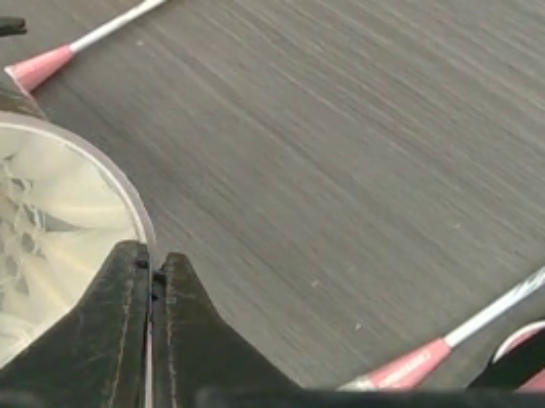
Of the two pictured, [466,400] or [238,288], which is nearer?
[466,400]

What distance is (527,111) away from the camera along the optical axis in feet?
1.516

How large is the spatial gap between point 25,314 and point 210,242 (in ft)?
1.130

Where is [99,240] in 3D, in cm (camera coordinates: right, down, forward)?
(-3.2, 0.7, 14.6)

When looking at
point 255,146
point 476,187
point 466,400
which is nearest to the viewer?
point 466,400

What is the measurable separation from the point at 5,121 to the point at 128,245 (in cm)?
3.1

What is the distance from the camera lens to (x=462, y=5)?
0.485 metres

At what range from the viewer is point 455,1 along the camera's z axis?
0.486 metres

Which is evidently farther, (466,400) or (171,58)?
(171,58)

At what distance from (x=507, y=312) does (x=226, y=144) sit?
0.189 m

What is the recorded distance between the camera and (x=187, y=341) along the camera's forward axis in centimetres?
9.9

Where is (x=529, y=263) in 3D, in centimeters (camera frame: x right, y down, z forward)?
(13.3, 3.1, 44.5)

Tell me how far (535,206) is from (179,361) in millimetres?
390

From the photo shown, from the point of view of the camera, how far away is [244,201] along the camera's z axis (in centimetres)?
49.6

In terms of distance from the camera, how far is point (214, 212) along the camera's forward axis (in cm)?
49.9

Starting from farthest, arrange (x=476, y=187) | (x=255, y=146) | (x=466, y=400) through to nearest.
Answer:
(x=255, y=146), (x=476, y=187), (x=466, y=400)

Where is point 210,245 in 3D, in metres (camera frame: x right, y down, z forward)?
(-0.040, 0.025, 0.496)

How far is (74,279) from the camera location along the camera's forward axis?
0.149 metres

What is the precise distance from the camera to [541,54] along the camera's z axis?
46.7 cm

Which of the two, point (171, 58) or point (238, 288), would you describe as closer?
point (238, 288)

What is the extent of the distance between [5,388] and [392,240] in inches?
15.62

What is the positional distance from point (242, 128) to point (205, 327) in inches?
16.00

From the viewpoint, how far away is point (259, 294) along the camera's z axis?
0.481m
